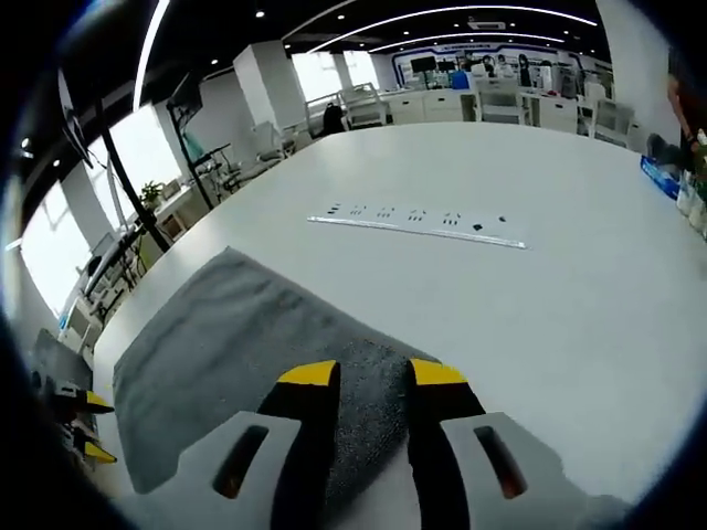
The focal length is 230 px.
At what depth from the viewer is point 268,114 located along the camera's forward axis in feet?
11.175

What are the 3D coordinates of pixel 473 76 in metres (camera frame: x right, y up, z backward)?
(1.297, 2.190, -1.967)

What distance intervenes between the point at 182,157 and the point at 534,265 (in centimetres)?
493.1

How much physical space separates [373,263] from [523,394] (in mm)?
175

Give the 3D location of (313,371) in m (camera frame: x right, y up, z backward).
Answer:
(-0.023, -0.049, -0.092)

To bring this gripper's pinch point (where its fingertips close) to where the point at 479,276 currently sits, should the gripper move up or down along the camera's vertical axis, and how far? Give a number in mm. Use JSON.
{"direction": "up", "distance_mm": 40}

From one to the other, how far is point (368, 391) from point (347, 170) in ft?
1.402

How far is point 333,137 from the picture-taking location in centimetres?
85.0

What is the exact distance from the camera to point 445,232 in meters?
0.237

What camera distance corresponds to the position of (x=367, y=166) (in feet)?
1.494

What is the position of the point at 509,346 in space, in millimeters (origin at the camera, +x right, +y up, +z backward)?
(99, -61, -131)

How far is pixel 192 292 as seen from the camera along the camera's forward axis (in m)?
0.284

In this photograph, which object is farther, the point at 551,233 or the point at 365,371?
the point at 551,233

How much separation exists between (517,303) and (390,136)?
0.616 metres

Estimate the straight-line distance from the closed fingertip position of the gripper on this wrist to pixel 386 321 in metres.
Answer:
0.050

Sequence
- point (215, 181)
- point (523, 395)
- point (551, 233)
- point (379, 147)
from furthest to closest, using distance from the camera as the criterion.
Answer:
point (215, 181)
point (379, 147)
point (551, 233)
point (523, 395)

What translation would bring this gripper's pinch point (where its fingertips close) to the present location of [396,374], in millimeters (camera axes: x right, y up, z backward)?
(9, -22, -13)

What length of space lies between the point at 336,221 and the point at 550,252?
0.857ft

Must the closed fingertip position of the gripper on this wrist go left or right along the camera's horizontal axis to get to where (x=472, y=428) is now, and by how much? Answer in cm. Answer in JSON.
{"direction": "right", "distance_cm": 2.2}

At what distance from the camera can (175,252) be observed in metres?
0.446

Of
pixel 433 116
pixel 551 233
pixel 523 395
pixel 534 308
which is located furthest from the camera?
pixel 433 116

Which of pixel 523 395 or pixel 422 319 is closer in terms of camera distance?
pixel 523 395

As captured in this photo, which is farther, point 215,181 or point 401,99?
point 401,99

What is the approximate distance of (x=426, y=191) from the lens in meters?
0.313

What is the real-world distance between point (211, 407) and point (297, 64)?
5973 mm

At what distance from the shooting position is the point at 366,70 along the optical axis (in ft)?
16.764

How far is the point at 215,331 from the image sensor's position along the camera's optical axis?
0.691ft
